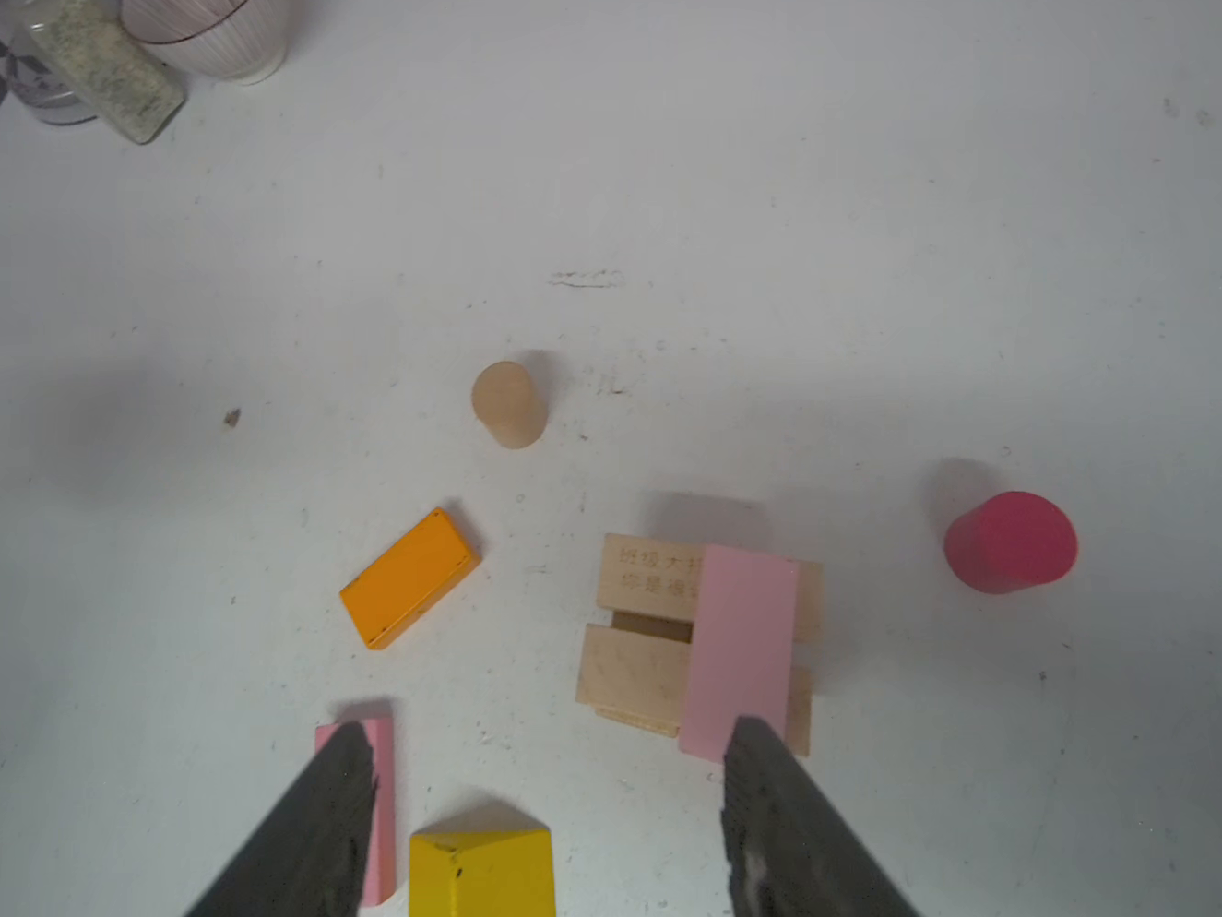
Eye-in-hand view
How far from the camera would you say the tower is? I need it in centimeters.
21.3 cm.

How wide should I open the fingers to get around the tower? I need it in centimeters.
6.6 cm.

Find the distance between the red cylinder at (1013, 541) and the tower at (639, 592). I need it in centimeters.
12.4 cm.

